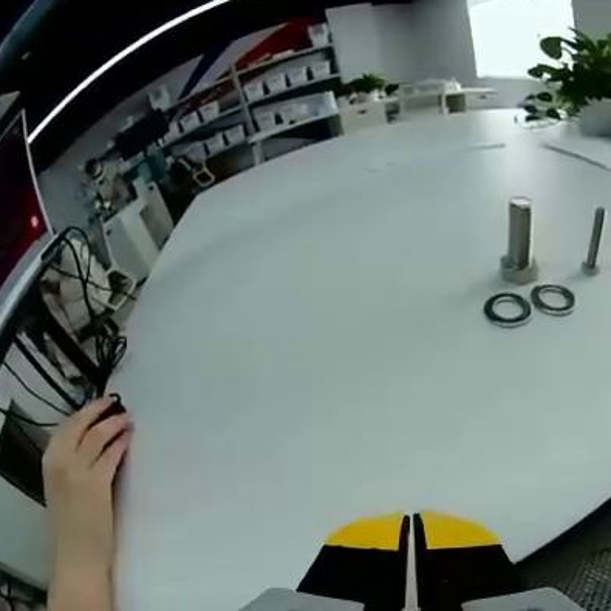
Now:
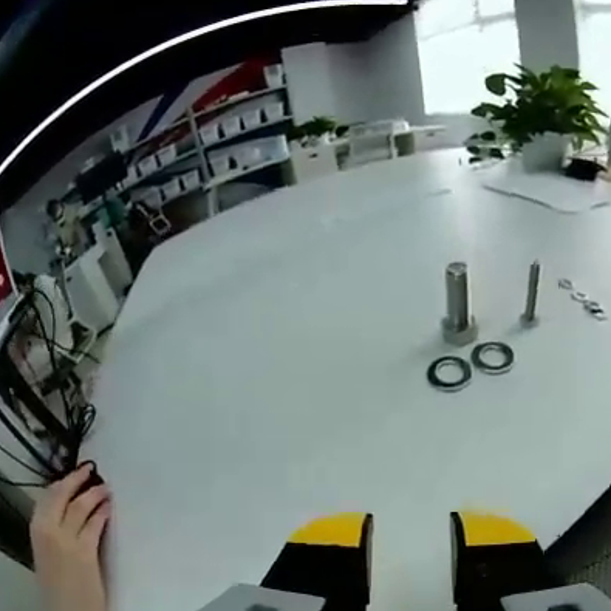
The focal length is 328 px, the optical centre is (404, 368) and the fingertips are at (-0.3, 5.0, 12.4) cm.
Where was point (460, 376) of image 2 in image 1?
[519, 313]
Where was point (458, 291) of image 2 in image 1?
[521, 226]
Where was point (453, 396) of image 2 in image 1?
[511, 333]
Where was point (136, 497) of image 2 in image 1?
[160, 432]
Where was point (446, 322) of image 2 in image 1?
[505, 260]
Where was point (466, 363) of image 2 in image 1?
[525, 301]
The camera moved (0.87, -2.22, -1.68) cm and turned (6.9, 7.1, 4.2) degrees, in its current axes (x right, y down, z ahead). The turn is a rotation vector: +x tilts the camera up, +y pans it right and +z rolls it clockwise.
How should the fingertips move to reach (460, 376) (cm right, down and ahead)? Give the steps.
Match in image 1: (519, 313)
Lens distortion: too large to triangulate
Depth ≈ 25.6 cm
Right of the camera = (x − centre x) × depth / focal length = (460 − 404) × 25.6 / 328 = 4.4 cm
Down from the camera = (y − centre y) × depth / focal length = (376 − 368) × 25.6 / 328 = 0.6 cm
From the fingertips = (right, down, depth) − fingertips = (4.4, 0.6, 25.6) − (-0.3, 5.0, 12.4) = (4.7, -4.4, 13.2) cm
Would closing now pinch that exact spot? no
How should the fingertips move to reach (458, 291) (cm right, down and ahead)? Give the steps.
Match in image 1: (521, 226)
Lens distortion: too large to triangulate
Depth ≈ 25.2 cm
Right of the camera ≈ 4.3 cm
Down from the camera ≈ -6.0 cm
From the fingertips = (right, down, depth) − fingertips = (4.3, -6.0, 25.2) − (-0.3, 5.0, 12.4) = (4.6, -11.0, 12.8) cm
Would closing now pinch that exact spot? no
